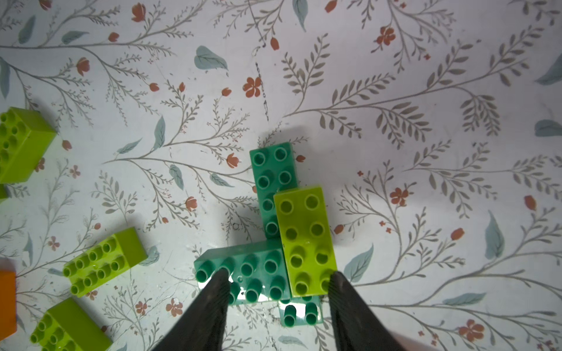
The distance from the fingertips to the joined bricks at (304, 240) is 33 mm.
